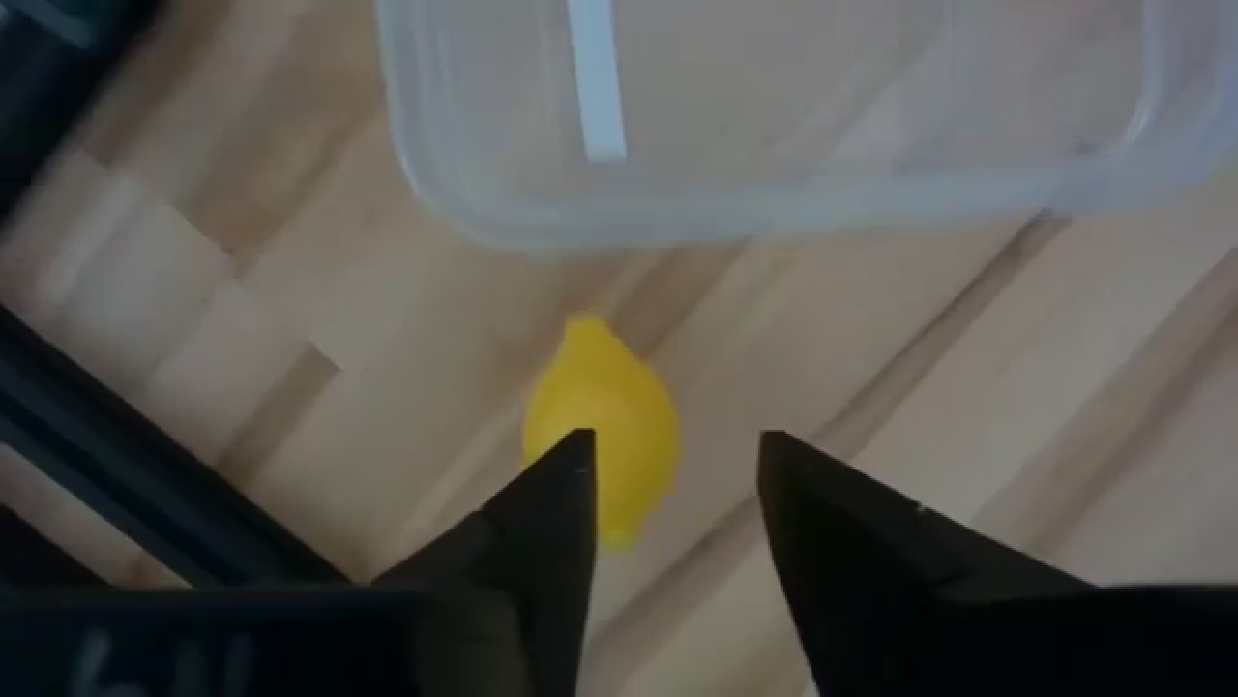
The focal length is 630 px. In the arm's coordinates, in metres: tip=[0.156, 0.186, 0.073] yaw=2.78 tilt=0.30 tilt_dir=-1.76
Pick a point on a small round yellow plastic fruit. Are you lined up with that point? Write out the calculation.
Small round yellow plastic fruit: pixel (600, 393)
Where the gripper would land: (673, 406)
Error right in the image ≈ -0.021 m
Error up in the image ≈ 0.004 m
Image right, in the arm's axes = (cos(yaw), sin(yaw)) = (cos(2.78), sin(2.78)) = (-0.935, 0.354)
Image up, in the arm's axes = (-sin(yaw), cos(yaw)) = (-0.354, -0.935)
Move = error right * image right + error up * image up = -0.021 * (-0.935, 0.354) + 0.004 * (-0.354, -0.935) = (0.018, -0.011) m
Goal = tip + move = (0.156, 0.186) + (0.018, -0.011) = (0.174, 0.175) m
Length of the move = sqrt(0.018^2 + (-0.011)^2) = 0.021 m
Lined up (within 0.02 m)? 0.021 >= 0.02, so no
